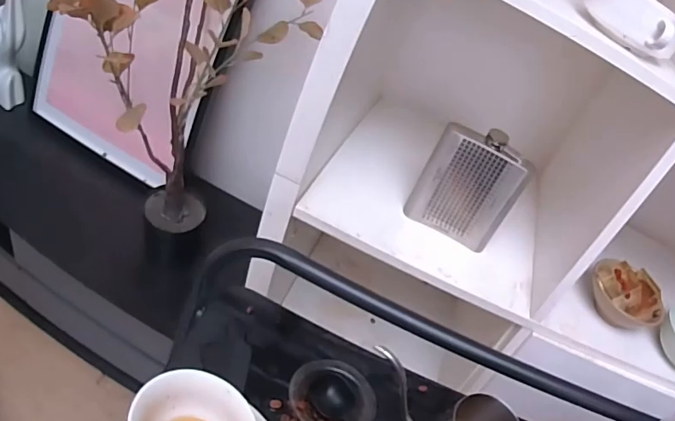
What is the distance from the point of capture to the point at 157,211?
954 millimetres

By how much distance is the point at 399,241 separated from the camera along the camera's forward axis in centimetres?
69.7

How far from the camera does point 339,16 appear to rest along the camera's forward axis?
51.8cm

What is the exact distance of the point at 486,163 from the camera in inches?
25.32

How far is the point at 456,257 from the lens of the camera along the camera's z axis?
0.70m

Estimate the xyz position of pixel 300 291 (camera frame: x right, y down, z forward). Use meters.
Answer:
(-0.077, 0.156, 1.026)

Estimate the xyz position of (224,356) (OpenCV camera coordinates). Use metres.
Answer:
(-0.120, 0.141, 0.511)

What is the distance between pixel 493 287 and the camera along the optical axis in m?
0.68

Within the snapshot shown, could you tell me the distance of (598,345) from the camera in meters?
0.66

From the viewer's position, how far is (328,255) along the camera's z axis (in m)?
1.16

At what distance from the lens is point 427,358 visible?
100.9cm

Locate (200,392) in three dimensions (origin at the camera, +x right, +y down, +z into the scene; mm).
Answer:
(-120, 142, 404)
